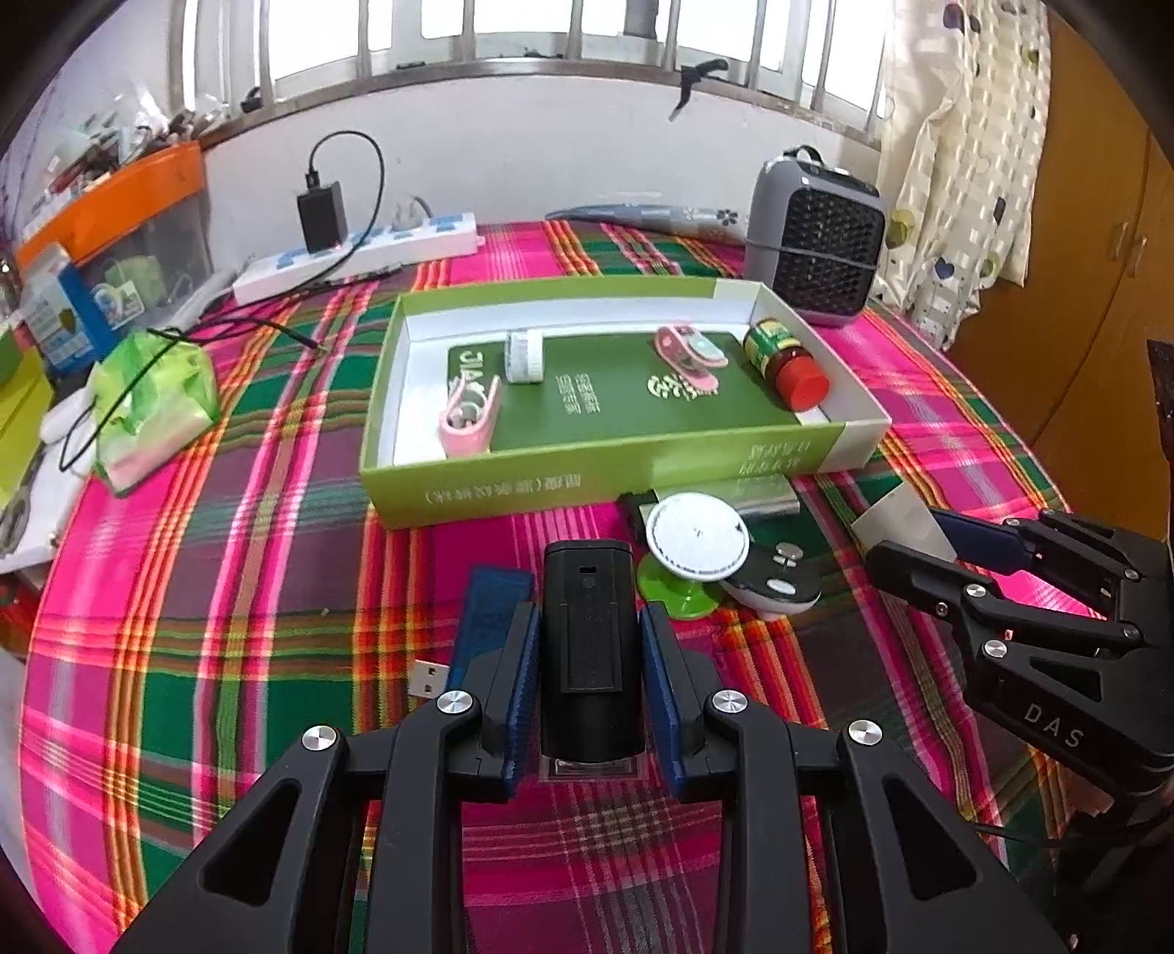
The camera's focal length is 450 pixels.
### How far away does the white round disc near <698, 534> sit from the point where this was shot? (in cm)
14.2cm.

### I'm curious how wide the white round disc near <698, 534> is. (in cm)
3.4cm.

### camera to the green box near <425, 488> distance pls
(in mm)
156mm.

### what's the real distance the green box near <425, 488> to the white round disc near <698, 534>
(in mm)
96mm.

